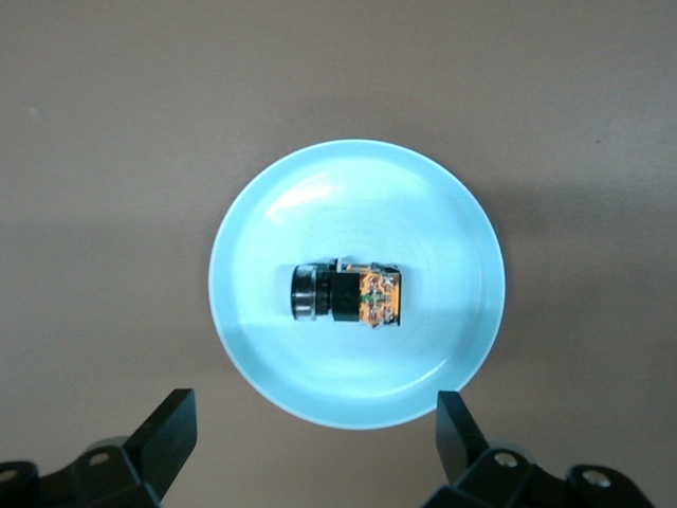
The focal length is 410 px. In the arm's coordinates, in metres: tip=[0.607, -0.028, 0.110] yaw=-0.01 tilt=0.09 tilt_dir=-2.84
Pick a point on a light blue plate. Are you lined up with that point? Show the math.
Light blue plate: at (465, 212)
Spot straight below the gripper: (341, 331)
Offset right in the picture ≈ 0.080 m
Offset up in the picture ≈ 0.079 m
Picture right, in the arm's axes = (cos(yaw), sin(yaw)) = (cos(-0.01), sin(-0.01)) = (1.000, -0.010)
Picture up, in the arm's axes = (-sin(yaw), cos(yaw)) = (0.010, 1.000)
Move = offset right · picture right + offset up · picture up = 0.080 · (1.000, -0.010) + 0.079 · (0.010, 1.000) = (0.081, 0.078) m
Goal = tip + move = (0.607, -0.028) + (0.081, 0.078) = (0.688, 0.050) m
Length of the move = √(0.081² + 0.078²) = 0.112 m
Lined up (within 0.02 m)? 0.112 ≥ 0.02, so no
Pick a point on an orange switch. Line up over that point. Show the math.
Orange switch: at (349, 294)
Spot straight below the gripper: (341, 331)
Offset right in the picture ≈ 0.009 m
Offset up in the picture ≈ 0.031 m
Picture right, in the arm's axes = (cos(yaw), sin(yaw)) = (cos(-0.01), sin(-0.01)) = (1.000, -0.010)
Picture up, in the arm's axes = (-sin(yaw), cos(yaw)) = (0.010, 1.000)
Move = offset right · picture right + offset up · picture up = 0.009 · (1.000, -0.010) + 0.031 · (0.010, 1.000) = (0.009, 0.031) m
Goal = tip + move = (0.607, -0.028) + (0.009, 0.031) = (0.616, 0.003) m
Length of the move = √(0.009² + 0.031²) = 0.032 m
Lined up before the move (within 0.02 m)? 0.032 ≥ 0.02, so no
